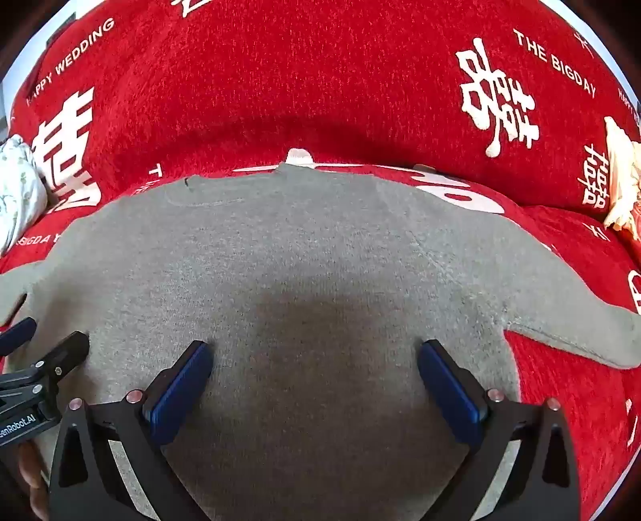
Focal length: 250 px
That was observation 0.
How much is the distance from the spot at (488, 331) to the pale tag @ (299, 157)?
0.319 m
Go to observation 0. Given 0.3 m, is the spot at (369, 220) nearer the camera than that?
Yes.
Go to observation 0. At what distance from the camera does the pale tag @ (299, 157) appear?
The camera is 0.327 m from the pale tag @ (299, 157).
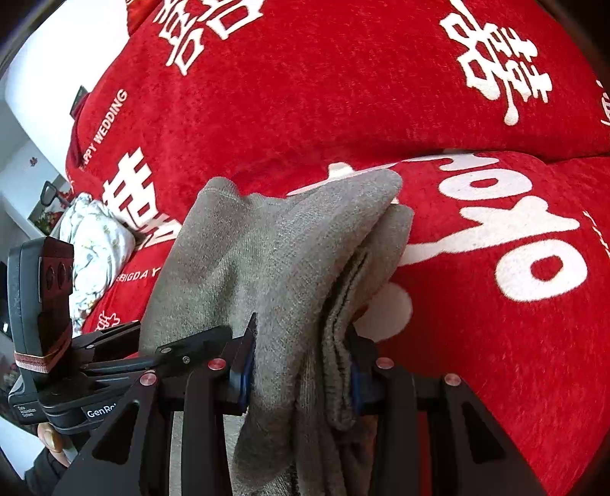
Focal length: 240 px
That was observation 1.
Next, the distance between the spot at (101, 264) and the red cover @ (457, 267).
~0.822 m
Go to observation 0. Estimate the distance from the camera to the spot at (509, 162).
0.265 m, roughly.
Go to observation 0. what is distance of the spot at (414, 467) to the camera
It's 0.071 m away.
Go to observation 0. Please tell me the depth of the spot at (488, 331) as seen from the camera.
It's about 0.105 m away.
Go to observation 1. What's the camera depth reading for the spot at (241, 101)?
The camera is 0.286 m from the spot at (241, 101).
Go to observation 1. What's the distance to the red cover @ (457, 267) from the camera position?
Looks like 0.164 m.
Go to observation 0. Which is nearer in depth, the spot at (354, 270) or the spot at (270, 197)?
Pretty sure it's the spot at (354, 270).
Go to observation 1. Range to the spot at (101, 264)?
I'd say 0.530 m.
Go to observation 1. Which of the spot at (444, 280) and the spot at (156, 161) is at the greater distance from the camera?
I'd go with the spot at (156, 161).
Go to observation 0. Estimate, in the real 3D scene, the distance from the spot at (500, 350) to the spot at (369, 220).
Estimated: 0.132 m.
